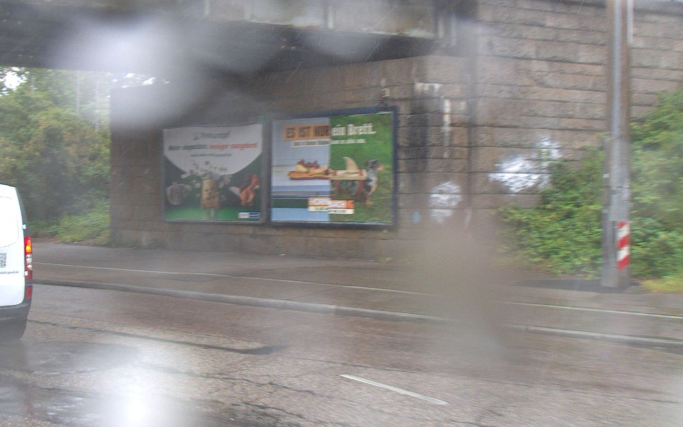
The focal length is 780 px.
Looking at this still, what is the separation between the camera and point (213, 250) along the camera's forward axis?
2153 centimetres

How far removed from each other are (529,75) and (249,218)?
7987 mm

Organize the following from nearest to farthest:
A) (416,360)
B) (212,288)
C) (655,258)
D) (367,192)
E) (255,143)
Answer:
(416,360)
(212,288)
(655,258)
(367,192)
(255,143)

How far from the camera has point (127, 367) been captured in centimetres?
761

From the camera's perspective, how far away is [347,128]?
762 inches

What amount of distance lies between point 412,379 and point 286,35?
15.3 m

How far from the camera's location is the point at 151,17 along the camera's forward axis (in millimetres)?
16453

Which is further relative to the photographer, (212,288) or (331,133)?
(331,133)

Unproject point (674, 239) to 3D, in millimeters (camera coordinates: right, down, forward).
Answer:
(6498, 478, 15490)

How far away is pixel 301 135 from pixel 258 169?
1631 mm

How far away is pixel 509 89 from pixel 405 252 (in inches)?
174

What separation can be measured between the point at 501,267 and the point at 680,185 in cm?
425

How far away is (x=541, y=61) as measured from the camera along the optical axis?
19.0 metres

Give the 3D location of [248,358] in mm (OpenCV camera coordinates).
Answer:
(-964, 1443, 8178)

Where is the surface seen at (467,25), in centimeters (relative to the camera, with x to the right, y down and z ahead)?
(302, -430, 1880)

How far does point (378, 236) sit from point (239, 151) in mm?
4716

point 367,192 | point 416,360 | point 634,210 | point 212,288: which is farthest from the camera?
point 367,192

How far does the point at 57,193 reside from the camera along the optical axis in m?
29.9

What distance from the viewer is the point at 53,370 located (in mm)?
8344

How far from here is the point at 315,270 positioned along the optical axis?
663 inches

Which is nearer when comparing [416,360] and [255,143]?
[416,360]

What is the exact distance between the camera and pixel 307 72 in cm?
2002

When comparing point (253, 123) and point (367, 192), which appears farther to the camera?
point (253, 123)
